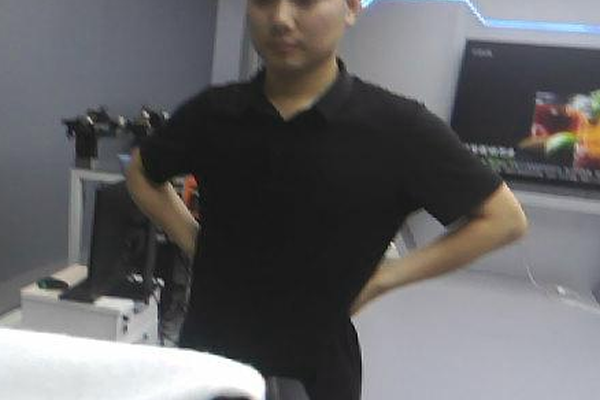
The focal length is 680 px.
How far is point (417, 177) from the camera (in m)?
0.982
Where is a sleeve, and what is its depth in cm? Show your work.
Pixel: (450, 182)
Opposite edges: (410, 142), (475, 206)
Size in pixels = √((475 - 410)² + (206 - 142)²) = 91 px
True size ≈ 13.2 cm
Depth = focal length × true size / size in pixels = 680 × 13.2 / 91 = 98.6 cm
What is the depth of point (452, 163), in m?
0.973
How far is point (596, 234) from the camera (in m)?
3.626
